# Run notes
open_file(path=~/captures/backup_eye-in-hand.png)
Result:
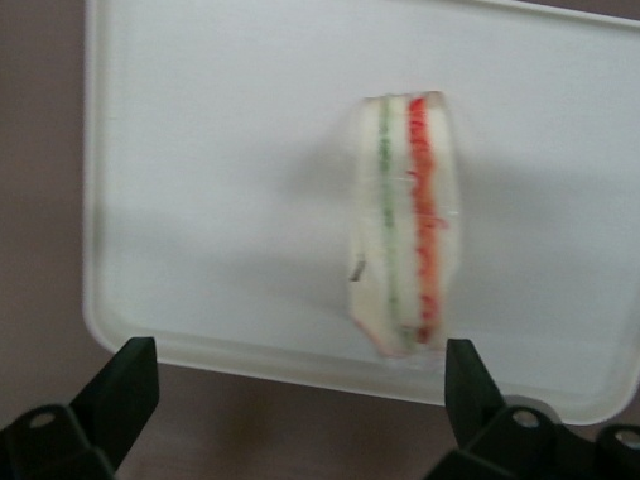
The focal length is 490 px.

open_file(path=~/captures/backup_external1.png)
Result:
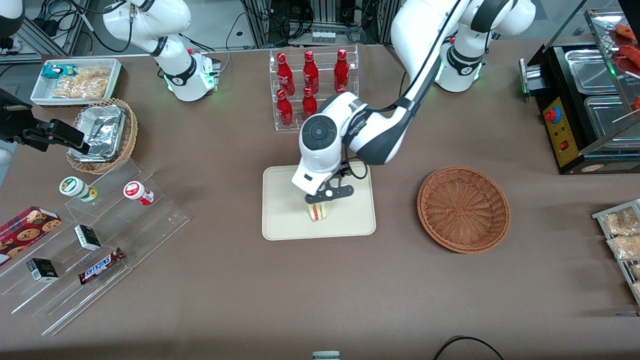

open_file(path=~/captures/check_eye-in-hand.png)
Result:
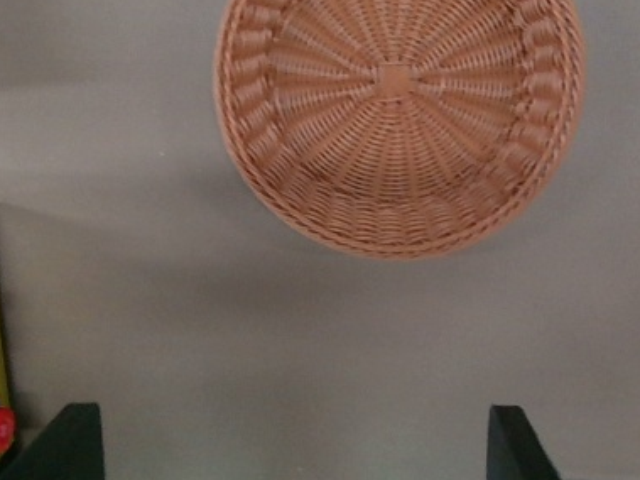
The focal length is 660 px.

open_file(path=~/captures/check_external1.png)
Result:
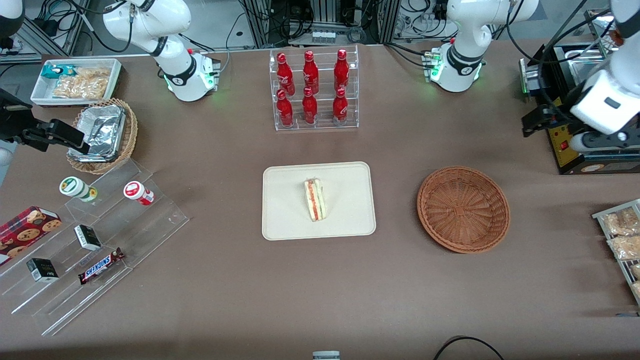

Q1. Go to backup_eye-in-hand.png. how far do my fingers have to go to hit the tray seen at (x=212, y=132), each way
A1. 68 millimetres left, 63 millimetres up and 155 millimetres forward

